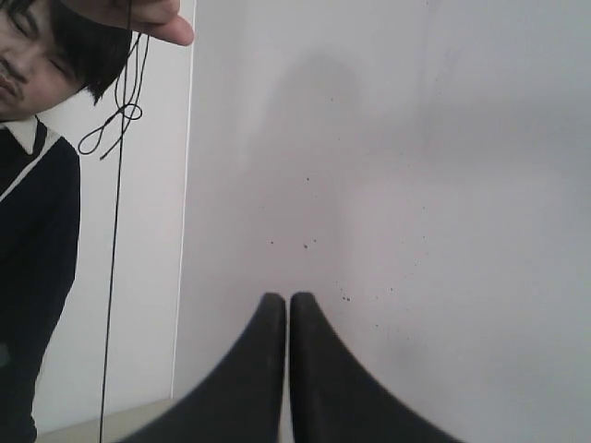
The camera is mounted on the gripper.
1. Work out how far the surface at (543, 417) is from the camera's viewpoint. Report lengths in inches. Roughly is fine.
26 in
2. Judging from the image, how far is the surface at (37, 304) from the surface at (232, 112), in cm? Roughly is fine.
62 cm
